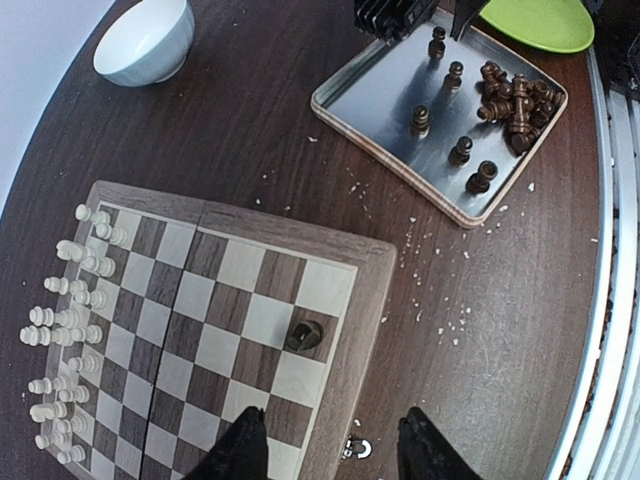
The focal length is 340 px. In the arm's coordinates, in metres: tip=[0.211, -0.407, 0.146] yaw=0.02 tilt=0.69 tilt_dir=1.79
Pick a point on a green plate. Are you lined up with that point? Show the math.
Green plate: pixel (552, 25)
Where the gripper would land if lowered straight down: (361, 379)
Offset right in the image ≈ 0.221 m
Offset up in the image ≈ 0.325 m
Image right, in the arm's axes = (cos(yaw), sin(yaw)) = (cos(0.02), sin(0.02)) = (1.000, 0.020)
Image up, in the arm's axes = (-sin(yaw), cos(yaw)) = (-0.020, 1.000)
Move = offset right · image right + offset up · image up = 0.221 · (1.000, 0.020) + 0.325 · (-0.020, 1.000) = (0.214, 0.329) m
Target = tip + move = (0.211, -0.407) + (0.214, 0.329) = (0.425, -0.078) m
Distance to move = √(0.214² + 0.329²) = 0.392 m
Lined up (within 0.02 m)? 0.392 ≥ 0.02, so no
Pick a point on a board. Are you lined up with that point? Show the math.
Board: pixel (207, 290)
Where the gripper would land if lowered straight down: (361, 379)
Offset right in the image ≈ -0.106 m
Offset up in the image ≈ 0.057 m
Image right, in the arm's axes = (cos(yaw), sin(yaw)) = (cos(0.02), sin(0.02)) = (1.000, 0.020)
Image up, in the arm's axes = (-sin(yaw), cos(yaw)) = (-0.020, 1.000)
Move = offset right · image right + offset up · image up = -0.106 · (1.000, 0.020) + 0.057 · (-0.020, 1.000) = (-0.107, 0.055) m
Target = tip + move = (0.211, -0.407) + (-0.107, 0.055) = (0.104, -0.352) m
Distance to move = √((-0.107)² + 0.055²) = 0.120 m
Lined up (within 0.02 m)? 0.120 ≥ 0.02, so no
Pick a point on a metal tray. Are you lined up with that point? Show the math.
Metal tray: pixel (367, 100)
Where the gripper would land if lowered straight down: (361, 379)
Offset right in the image ≈ 0.009 m
Offset up in the image ≈ 0.215 m
Image right, in the arm's axes = (cos(yaw), sin(yaw)) = (cos(0.02), sin(0.02)) = (1.000, 0.020)
Image up, in the arm's axes = (-sin(yaw), cos(yaw)) = (-0.020, 1.000)
Move = offset right · image right + offset up · image up = 0.009 · (1.000, 0.020) + 0.215 · (-0.020, 1.000) = (0.005, 0.215) m
Target = tip + move = (0.211, -0.407) + (0.005, 0.215) = (0.216, -0.192) m
Distance to move = √(0.005² + 0.215²) = 0.215 m
Lined up (within 0.02 m)? 0.215 ≥ 0.02, so no
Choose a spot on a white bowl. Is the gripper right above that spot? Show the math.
White bowl: pixel (147, 27)
Where the gripper would land if lowered straight down: (361, 379)
Offset right in the image ≈ -0.226 m
Offset up in the image ≈ 0.346 m
Image right, in the arm's axes = (cos(yaw), sin(yaw)) = (cos(0.02), sin(0.02)) = (1.000, 0.020)
Image up, in the arm's axes = (-sin(yaw), cos(yaw)) = (-0.020, 1.000)
Move = offset right · image right + offset up · image up = -0.226 · (1.000, 0.020) + 0.346 · (-0.020, 1.000) = (-0.233, 0.341) m
Target = tip + move = (0.211, -0.407) + (-0.233, 0.341) = (-0.022, -0.066) m
Distance to move = √((-0.233)² + 0.341²) = 0.413 m
Lined up (within 0.02 m)? 0.413 ≥ 0.02, so no
